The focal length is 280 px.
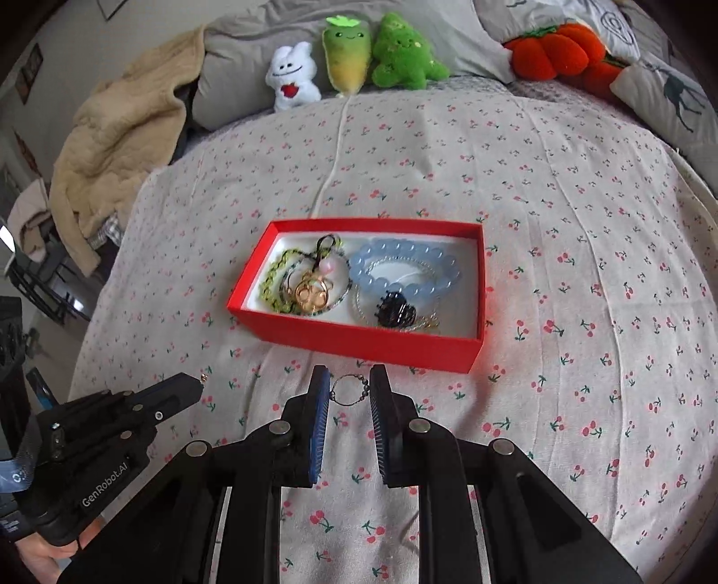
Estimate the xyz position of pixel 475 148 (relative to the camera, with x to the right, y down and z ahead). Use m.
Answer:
(0.161, -0.201, 0.291)

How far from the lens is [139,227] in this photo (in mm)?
507

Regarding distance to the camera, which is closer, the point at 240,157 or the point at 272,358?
the point at 272,358

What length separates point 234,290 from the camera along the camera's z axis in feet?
0.65

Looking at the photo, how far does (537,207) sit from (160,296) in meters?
0.47

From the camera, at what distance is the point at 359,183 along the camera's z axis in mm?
300

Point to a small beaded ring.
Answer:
[350,390]

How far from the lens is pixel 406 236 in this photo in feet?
0.67

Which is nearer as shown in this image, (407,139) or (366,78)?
(407,139)

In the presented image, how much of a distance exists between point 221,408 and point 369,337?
5.83 inches

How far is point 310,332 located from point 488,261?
0.16 metres

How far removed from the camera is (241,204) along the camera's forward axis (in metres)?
0.35

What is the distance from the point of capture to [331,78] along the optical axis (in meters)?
0.45

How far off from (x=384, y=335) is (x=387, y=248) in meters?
0.08

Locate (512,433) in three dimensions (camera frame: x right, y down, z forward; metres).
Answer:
(0.104, 0.084, 0.143)

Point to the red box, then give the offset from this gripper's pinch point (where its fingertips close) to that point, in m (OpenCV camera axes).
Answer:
(359, 332), offset (0.003, -0.020, 0.033)

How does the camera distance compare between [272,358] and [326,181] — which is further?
[326,181]

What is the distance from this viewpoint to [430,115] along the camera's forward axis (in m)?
0.32

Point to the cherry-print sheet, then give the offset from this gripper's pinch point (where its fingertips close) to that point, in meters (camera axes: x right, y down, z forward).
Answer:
(561,224), offset (0.207, -0.115, 0.079)

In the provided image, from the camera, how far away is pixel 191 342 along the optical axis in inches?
9.79
